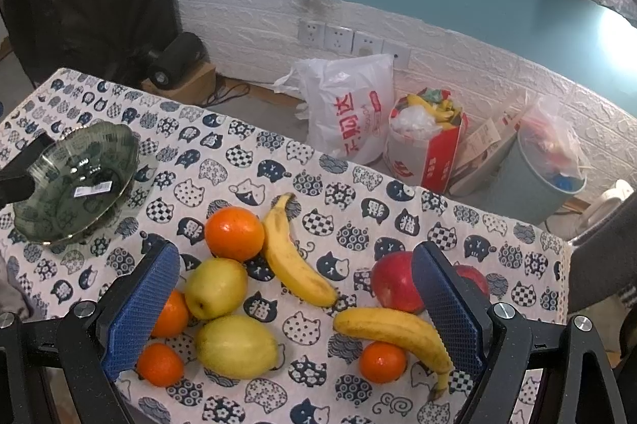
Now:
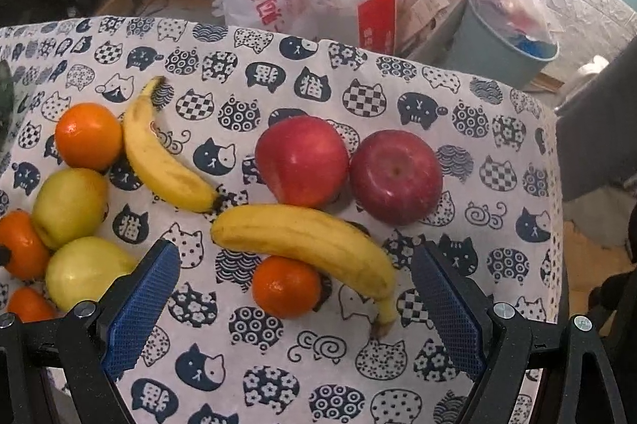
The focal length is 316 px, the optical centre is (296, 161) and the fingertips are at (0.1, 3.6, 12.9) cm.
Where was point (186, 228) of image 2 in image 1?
[308, 316]
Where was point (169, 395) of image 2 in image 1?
out of view
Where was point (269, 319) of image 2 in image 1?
[363, 384]
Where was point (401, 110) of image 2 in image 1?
[466, 247]
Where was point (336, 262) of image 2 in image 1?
[423, 348]
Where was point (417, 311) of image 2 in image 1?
[460, 383]
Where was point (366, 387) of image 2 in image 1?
out of view
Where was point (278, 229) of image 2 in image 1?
[390, 325]
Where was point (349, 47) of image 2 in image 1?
[436, 196]
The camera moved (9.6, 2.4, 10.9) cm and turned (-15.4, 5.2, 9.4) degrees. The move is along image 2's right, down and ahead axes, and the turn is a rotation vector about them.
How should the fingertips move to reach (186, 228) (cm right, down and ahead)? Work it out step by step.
Match in image 1: (308, 316)
Lens distortion: too large to triangulate
Depth ≈ 25.1 cm
Right of the camera ≈ -9.3 cm
Down from the camera ≈ 5.7 cm
Offset = (right, down, depth) − fingertips = (-9.3, 5.7, 25.1) − (0.1, 3.6, 12.9) = (-9.4, 2.1, 12.2) cm
Between the fingers? no
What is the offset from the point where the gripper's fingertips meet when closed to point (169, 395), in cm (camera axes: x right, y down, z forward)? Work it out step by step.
Match in image 1: out of view, so can't triangulate
Depth ≈ 17.1 cm
Right of the camera ≈ -9.4 cm
Down from the camera ≈ 17.4 cm
Offset = (right, down, depth) − fingertips = (-9.4, 17.4, 17.1) − (0.1, 3.6, 12.9) = (-9.5, 13.8, 4.2) cm
Between the fingers? no
